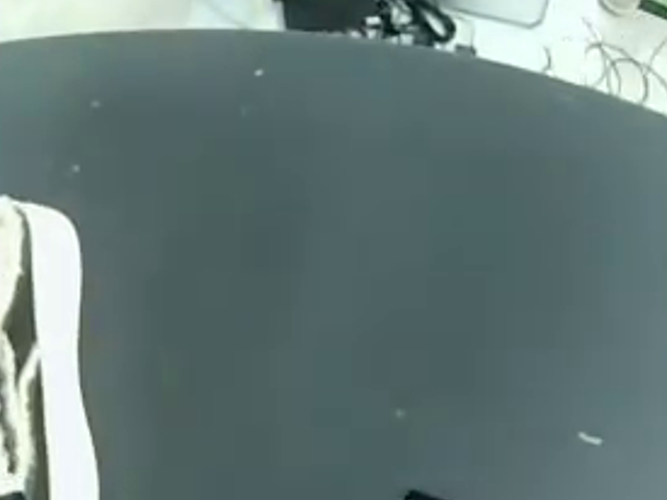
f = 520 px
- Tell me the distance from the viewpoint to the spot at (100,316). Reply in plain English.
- The estimated depth of the spot at (100,316) from the camera is 31.1 cm.
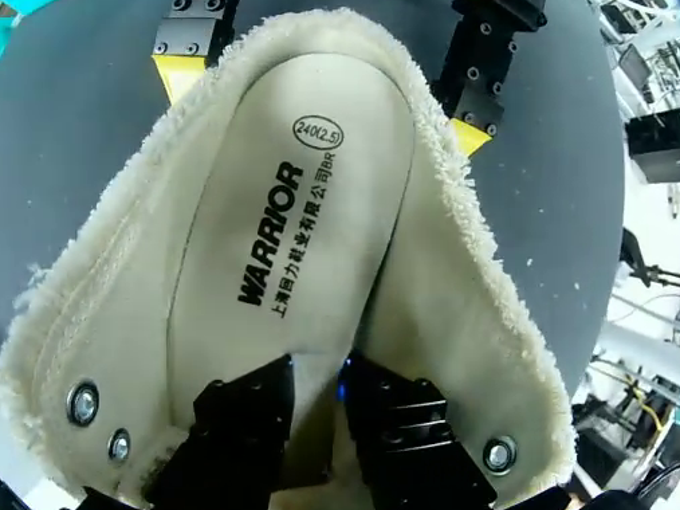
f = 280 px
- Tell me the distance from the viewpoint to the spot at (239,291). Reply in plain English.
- The estimated depth of the spot at (239,291) from the camera is 9.0 cm.
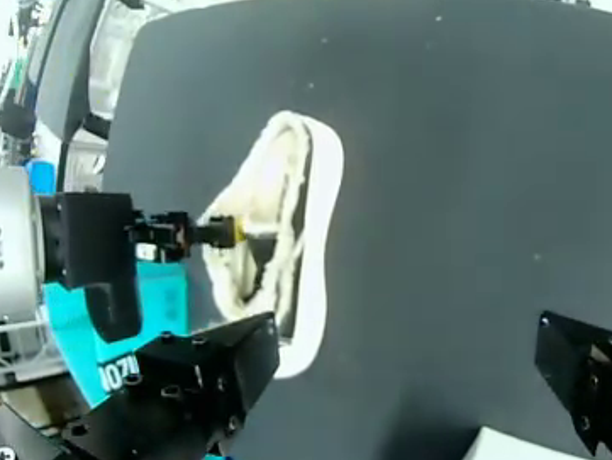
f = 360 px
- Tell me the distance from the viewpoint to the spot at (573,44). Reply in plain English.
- The estimated depth of the spot at (573,44) from the camera is 19.8 cm.
